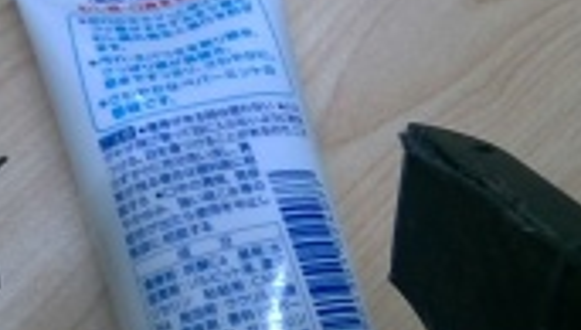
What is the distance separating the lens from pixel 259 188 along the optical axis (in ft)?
0.448

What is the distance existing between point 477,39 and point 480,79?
10mm

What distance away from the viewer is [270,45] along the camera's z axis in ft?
0.504

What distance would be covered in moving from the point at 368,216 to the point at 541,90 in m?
0.053

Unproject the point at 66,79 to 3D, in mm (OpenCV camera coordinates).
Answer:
(-46, -18, 146)

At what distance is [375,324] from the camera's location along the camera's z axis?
0.161 metres

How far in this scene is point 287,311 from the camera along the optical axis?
12.6 centimetres

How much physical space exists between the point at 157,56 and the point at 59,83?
0.070 feet

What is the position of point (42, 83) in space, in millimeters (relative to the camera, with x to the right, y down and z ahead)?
(-55, -18, 158)

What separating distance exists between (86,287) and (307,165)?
5.1cm

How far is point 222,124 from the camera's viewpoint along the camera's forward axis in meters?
0.143

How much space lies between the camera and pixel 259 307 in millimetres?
125

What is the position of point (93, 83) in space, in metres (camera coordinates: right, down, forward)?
(-0.040, -0.017, 0.145)

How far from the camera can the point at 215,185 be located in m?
0.135

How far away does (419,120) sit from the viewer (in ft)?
0.583

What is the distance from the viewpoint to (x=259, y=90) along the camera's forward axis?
0.148 meters

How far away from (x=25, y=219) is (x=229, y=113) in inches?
1.92

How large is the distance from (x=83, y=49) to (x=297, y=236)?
0.059m
